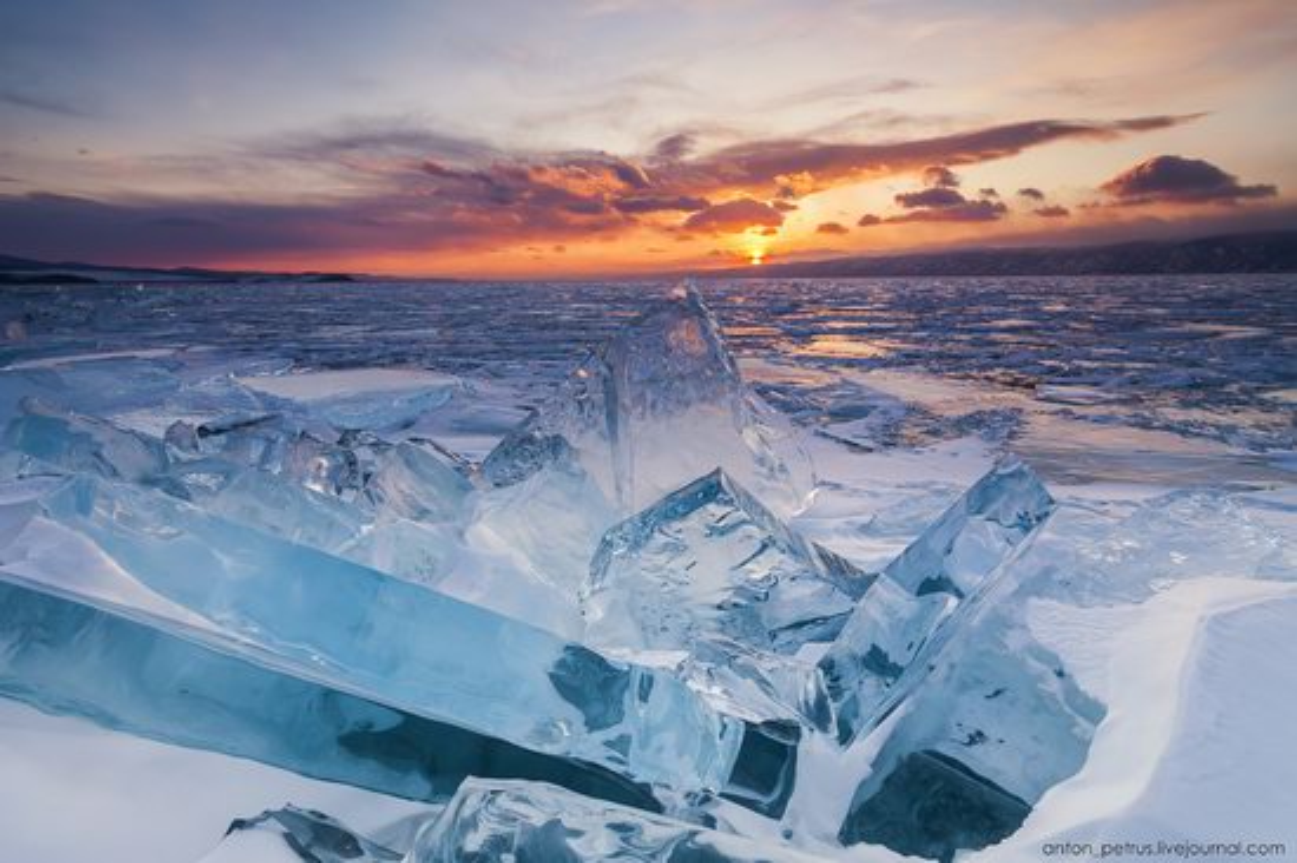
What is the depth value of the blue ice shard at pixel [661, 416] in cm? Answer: Estimated at 202 centimetres.
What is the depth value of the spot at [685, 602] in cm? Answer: Estimated at 133 centimetres.
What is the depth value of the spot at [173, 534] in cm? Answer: Estimated at 127 centimetres.
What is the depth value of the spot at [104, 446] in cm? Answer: Estimated at 189 centimetres.
